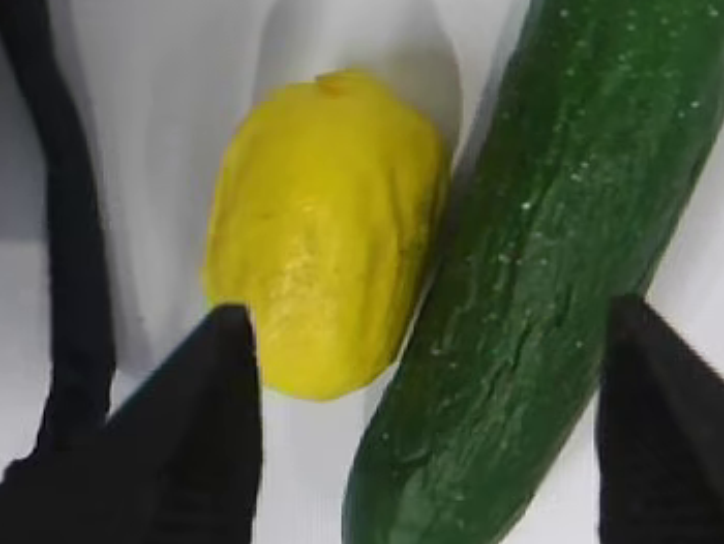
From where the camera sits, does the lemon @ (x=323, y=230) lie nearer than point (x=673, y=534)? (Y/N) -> N
